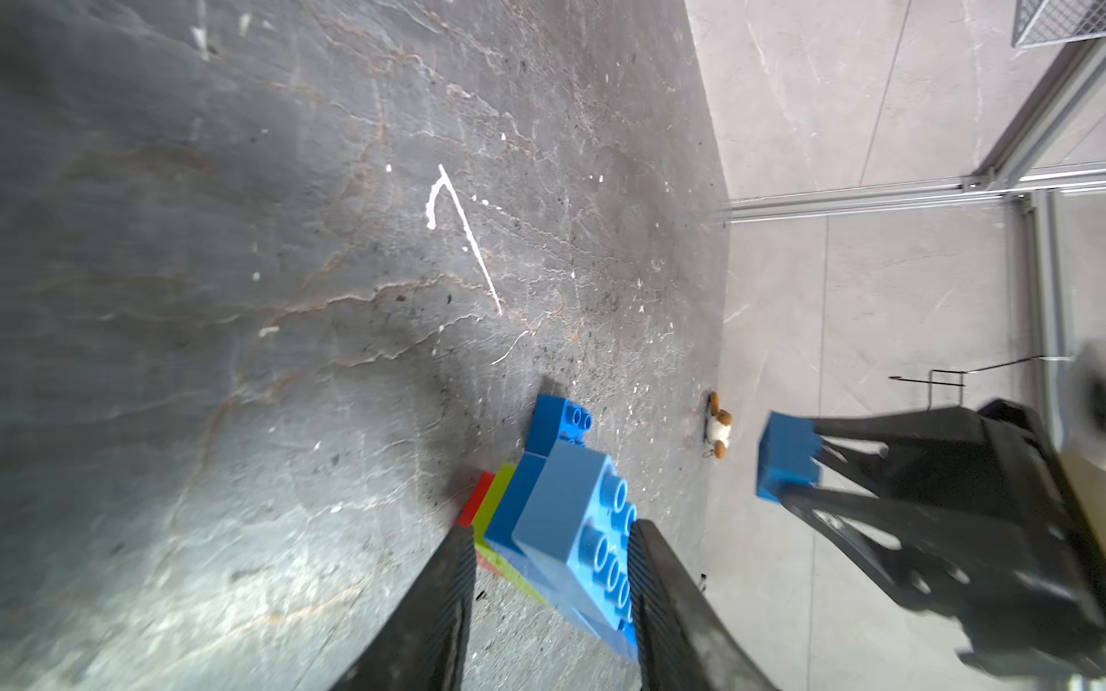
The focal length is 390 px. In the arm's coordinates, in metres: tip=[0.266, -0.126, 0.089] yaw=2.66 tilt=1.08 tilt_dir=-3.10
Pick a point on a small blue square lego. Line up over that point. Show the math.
Small blue square lego: pixel (789, 440)
Where the gripper would land: (364, 483)
Error right in the image ≈ 0.149 m
Error up in the image ≈ -0.003 m
Image right, in the arm's axes = (cos(yaw), sin(yaw)) = (cos(2.66), sin(2.66)) = (-0.886, 0.463)
Image up, in the arm's axes = (-sin(yaw), cos(yaw)) = (-0.463, -0.886)
Move = error right × image right + error up × image up = 0.149 × (-0.886, 0.463) + (-0.003) × (-0.463, -0.886) = (-0.131, 0.072) m
New position = tip + move = (0.266, -0.126) + (-0.131, 0.072) = (0.135, -0.054) m
Distance to move = √((-0.131)² + 0.072²) = 0.149 m
Lined up already (within 0.02 m)? 0.149 ≥ 0.02, so no
